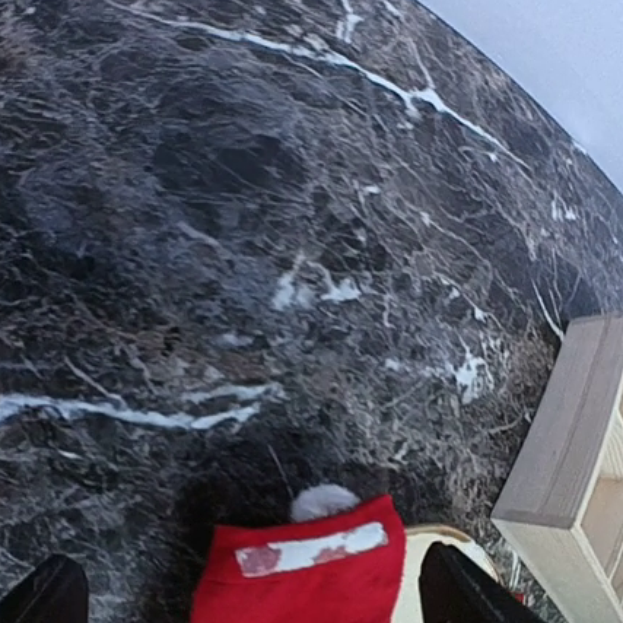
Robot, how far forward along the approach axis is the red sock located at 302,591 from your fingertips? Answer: 3.7 cm
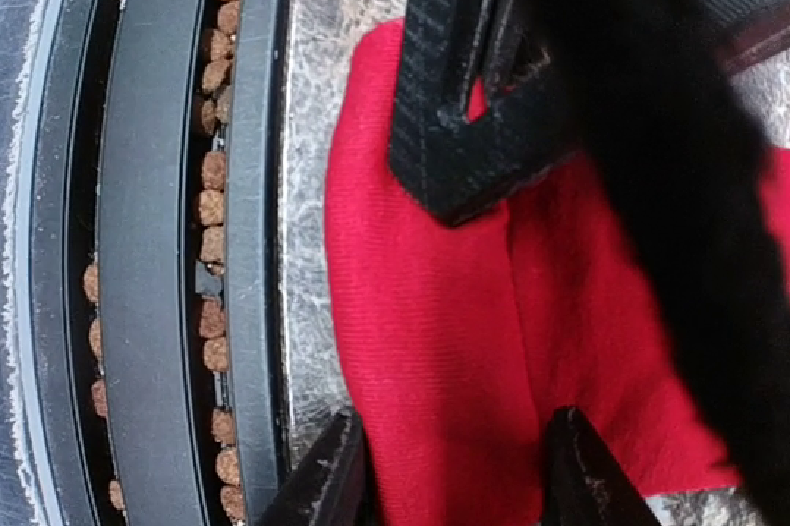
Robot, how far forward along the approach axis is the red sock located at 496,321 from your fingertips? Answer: 1.5 cm
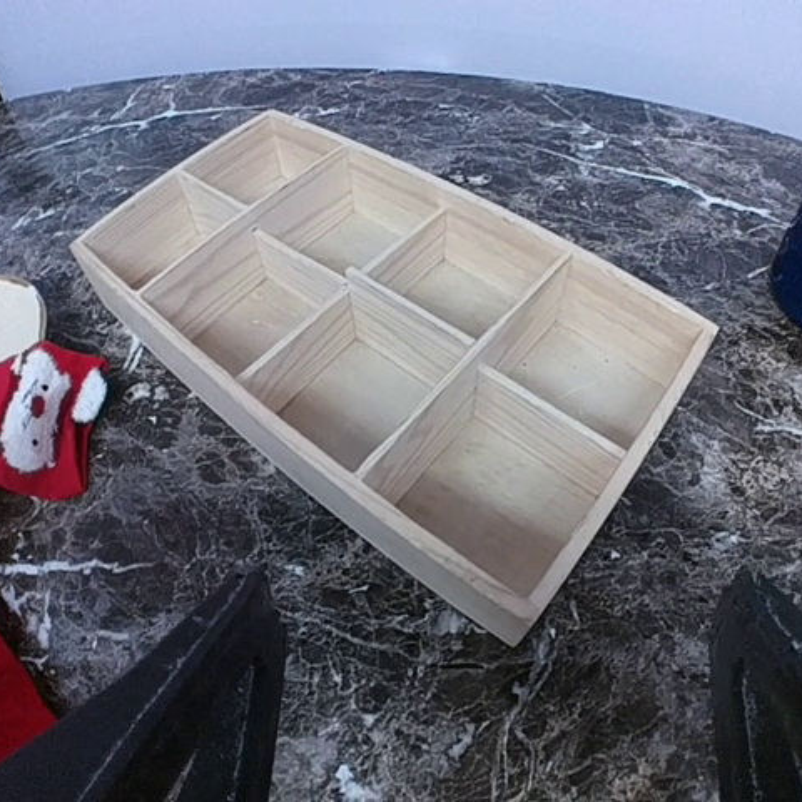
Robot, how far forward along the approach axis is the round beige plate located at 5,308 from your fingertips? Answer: 20.8 cm
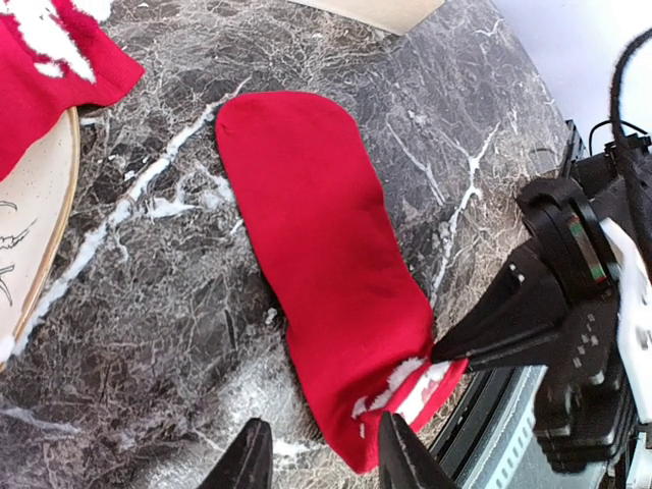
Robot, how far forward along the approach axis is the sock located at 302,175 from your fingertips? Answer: 10.9 cm
